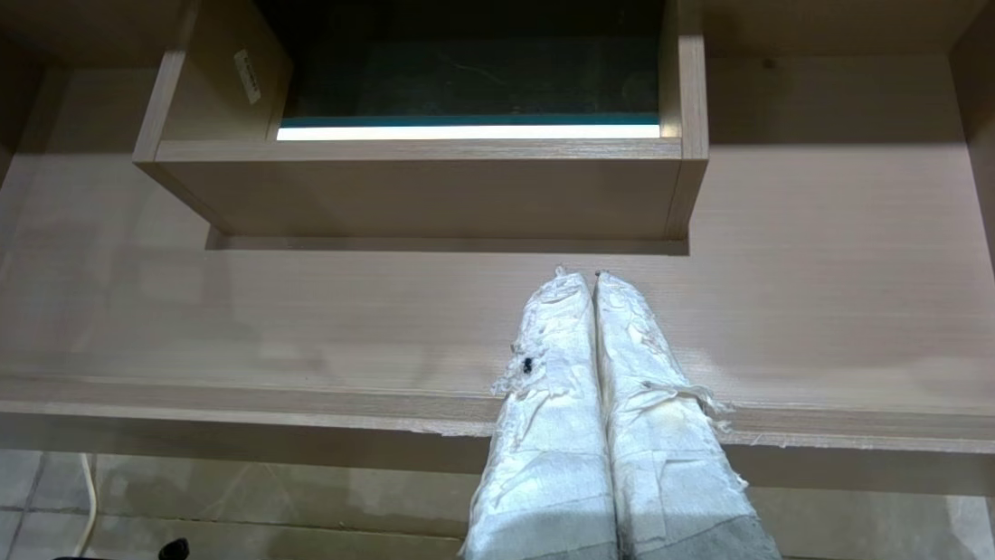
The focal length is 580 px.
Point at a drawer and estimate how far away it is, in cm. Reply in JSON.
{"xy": [603, 75], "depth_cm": 58.3}
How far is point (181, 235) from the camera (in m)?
0.519
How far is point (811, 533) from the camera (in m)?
0.611
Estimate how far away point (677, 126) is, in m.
0.413
